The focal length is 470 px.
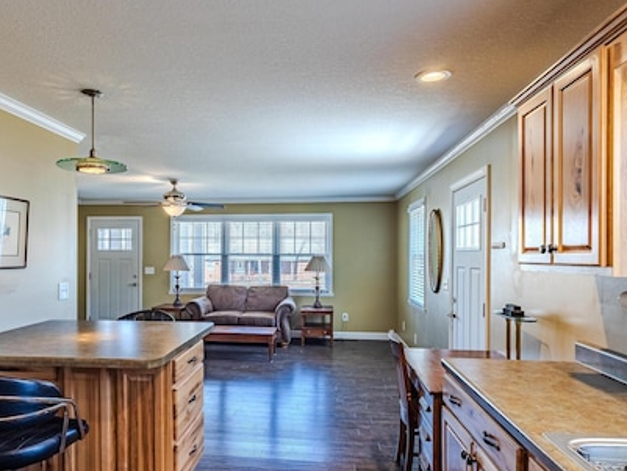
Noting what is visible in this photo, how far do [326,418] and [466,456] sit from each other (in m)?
2.26

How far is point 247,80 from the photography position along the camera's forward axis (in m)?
2.57

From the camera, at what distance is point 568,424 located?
4.70ft

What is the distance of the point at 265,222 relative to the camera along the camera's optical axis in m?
7.96

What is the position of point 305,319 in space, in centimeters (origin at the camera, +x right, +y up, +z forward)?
(-15, -135, 737)

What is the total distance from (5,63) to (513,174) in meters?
2.95

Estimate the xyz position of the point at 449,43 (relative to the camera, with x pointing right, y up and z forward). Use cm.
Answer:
(60, 87, 223)

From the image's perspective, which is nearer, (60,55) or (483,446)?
(483,446)

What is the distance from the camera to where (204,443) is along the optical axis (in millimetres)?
3082

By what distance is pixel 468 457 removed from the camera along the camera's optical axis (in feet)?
5.98

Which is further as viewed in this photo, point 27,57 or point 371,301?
point 371,301

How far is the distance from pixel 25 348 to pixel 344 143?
2.87 m

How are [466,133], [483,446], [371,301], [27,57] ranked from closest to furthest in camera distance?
[483,446] < [27,57] < [466,133] < [371,301]

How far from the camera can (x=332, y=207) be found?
788cm

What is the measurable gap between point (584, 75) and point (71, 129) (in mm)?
3210

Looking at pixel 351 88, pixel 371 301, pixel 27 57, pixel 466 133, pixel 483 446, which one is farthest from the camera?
pixel 371 301

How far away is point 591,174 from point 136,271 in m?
7.51

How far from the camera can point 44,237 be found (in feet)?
10.2

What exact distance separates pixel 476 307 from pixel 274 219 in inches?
181

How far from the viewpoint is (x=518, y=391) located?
1.75 metres

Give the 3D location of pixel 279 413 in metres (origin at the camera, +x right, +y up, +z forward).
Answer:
(-0.31, -1.57, 4.02)

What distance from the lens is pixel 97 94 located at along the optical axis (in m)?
2.67

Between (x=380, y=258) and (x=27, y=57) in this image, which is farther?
(x=380, y=258)
